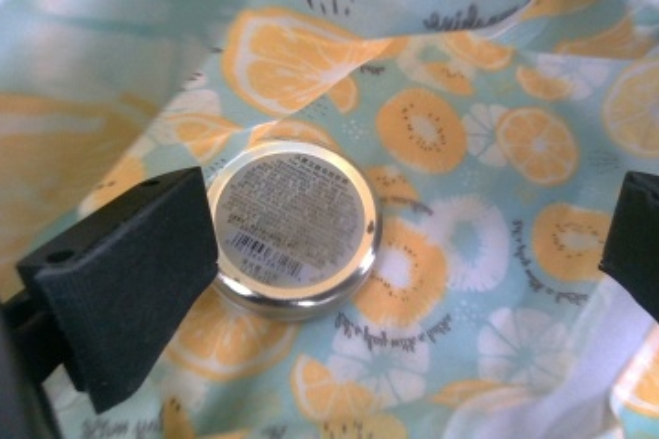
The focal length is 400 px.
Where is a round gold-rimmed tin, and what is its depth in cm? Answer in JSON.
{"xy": [295, 207], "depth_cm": 14.6}
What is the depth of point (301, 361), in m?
0.145
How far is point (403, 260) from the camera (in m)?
0.170
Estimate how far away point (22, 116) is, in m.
0.145
